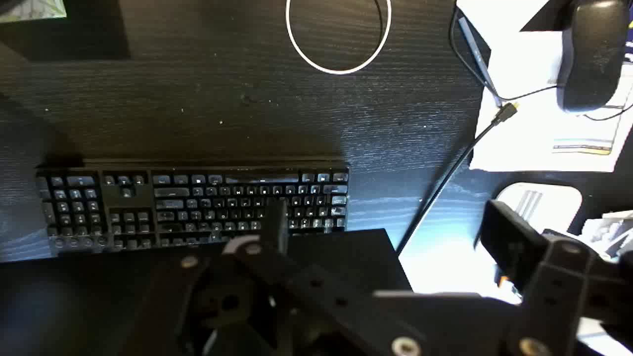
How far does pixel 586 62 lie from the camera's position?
48.5 centimetres

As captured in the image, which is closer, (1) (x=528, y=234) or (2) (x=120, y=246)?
(1) (x=528, y=234)

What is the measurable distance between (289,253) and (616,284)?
36.9 centimetres

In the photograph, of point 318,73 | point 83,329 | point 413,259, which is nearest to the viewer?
point 83,329

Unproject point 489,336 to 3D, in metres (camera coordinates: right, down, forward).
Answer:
(0.039, 0.036, 0.083)

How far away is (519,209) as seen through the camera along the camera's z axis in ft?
2.03

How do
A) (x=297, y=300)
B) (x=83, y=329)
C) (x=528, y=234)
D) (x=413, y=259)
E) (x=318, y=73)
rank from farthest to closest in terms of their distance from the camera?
1. (x=413, y=259)
2. (x=318, y=73)
3. (x=83, y=329)
4. (x=528, y=234)
5. (x=297, y=300)

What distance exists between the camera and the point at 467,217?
616mm

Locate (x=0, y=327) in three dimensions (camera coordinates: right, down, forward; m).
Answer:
(-0.334, 0.156, 0.382)

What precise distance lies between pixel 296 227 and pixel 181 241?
0.540ft

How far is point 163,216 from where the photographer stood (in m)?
0.50

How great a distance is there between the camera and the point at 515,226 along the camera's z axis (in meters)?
0.14

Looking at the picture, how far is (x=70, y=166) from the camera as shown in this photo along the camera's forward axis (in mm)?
477

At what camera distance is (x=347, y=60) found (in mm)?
477

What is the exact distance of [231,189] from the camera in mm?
498

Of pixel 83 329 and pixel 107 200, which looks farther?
pixel 107 200

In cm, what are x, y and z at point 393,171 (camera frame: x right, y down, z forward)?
(11.5, -1.1, 55.5)

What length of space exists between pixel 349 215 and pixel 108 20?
0.41 meters

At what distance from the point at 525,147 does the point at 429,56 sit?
0.23m

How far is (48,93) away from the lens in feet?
1.44

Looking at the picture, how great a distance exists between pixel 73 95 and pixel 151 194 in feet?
0.49

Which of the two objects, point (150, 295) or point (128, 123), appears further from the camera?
point (128, 123)

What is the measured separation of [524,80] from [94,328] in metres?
0.62
